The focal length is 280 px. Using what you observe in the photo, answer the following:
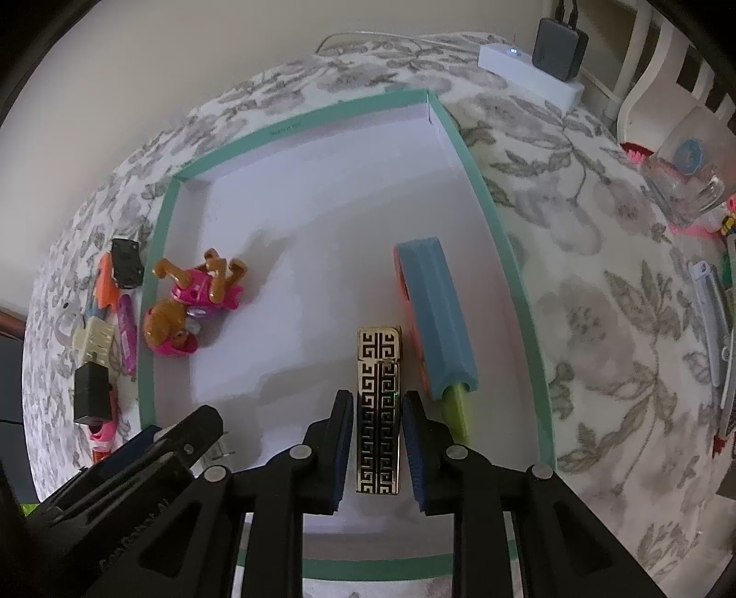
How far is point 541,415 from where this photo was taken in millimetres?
106

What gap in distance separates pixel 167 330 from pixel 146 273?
0.066 meters

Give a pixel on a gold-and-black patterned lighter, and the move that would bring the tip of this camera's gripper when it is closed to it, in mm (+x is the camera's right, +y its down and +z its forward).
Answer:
[379, 368], offset (2, -17, -1)

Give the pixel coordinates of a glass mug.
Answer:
(685,175)

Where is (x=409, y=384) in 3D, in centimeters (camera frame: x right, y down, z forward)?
(1.8, 3.0, 13.9)

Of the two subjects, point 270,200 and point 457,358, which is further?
point 270,200

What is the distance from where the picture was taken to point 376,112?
0.576 ft

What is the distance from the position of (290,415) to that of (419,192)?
155mm

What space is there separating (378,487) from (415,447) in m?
0.047

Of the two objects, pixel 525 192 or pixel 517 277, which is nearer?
pixel 517 277

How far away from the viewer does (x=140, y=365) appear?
0.143 metres

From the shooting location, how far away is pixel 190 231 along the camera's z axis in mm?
196

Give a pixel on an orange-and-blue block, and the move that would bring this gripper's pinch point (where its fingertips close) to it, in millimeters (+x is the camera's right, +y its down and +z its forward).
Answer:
(432, 313), offset (21, -41, -24)

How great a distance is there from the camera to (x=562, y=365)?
13.1 cm

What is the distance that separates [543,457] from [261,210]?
0.763 ft

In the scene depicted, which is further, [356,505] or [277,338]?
[277,338]

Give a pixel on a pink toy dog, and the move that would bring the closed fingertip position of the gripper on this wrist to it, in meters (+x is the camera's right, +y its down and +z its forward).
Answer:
(193, 303), offset (-0.107, -0.049, 0.014)

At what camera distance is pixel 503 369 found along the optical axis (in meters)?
0.135

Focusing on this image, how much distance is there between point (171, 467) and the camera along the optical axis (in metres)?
0.062

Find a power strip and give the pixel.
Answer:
[528,69]

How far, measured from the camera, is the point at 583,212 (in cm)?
14.7

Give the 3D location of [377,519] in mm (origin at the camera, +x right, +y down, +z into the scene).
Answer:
(2, 105, 127)
